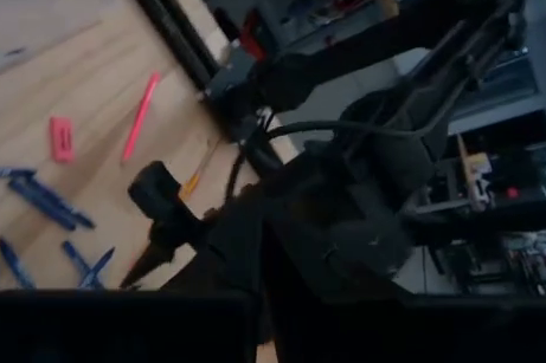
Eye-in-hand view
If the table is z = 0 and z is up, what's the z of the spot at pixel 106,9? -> 0.000 metres
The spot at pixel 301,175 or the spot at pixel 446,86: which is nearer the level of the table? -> the spot at pixel 301,175
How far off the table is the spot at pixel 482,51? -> 0.387 metres
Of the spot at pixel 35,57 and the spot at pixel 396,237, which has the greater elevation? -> the spot at pixel 396,237
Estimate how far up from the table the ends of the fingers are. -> 0.316 metres
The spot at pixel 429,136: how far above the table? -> 0.333 metres
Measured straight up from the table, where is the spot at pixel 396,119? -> 0.321 metres
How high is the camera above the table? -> 0.375 metres
